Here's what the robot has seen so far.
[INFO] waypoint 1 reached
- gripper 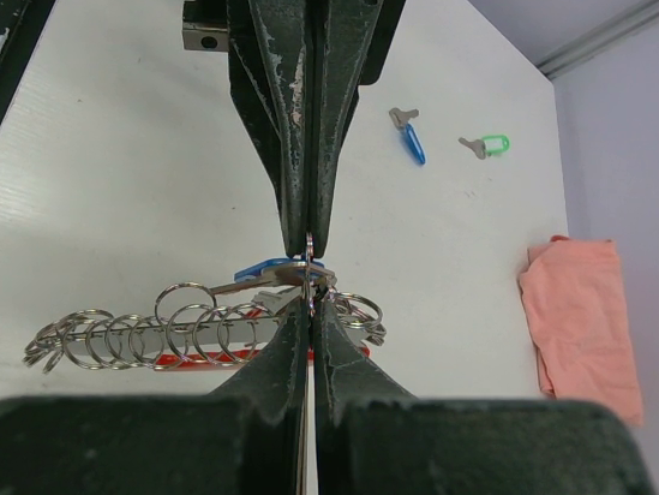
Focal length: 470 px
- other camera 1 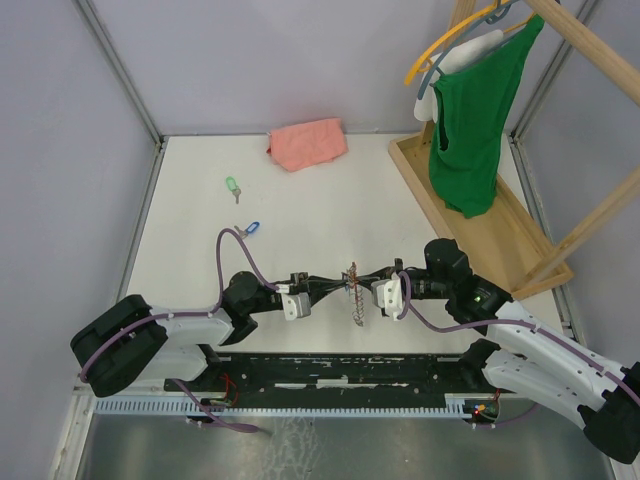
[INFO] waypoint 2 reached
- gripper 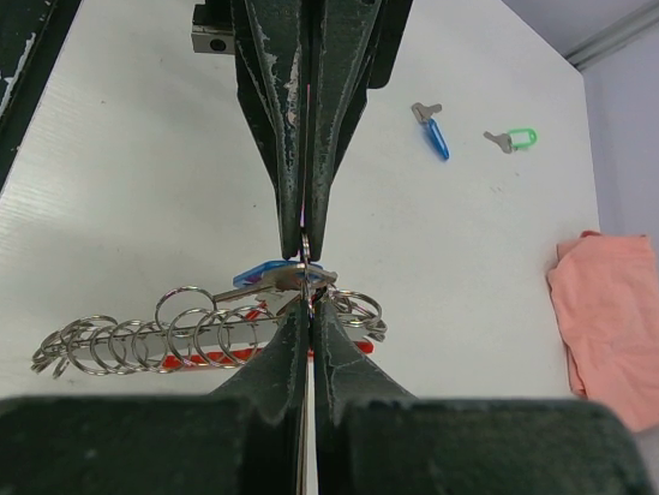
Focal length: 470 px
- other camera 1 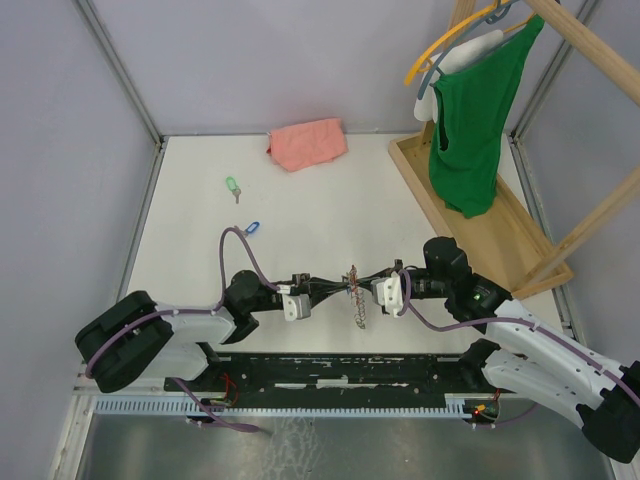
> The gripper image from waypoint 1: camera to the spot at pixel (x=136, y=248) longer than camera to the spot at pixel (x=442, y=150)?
No
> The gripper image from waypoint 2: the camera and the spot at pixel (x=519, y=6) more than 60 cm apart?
Yes
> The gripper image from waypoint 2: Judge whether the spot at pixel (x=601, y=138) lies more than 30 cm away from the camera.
Yes
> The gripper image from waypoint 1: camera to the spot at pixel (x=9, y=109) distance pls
About 27.0 cm
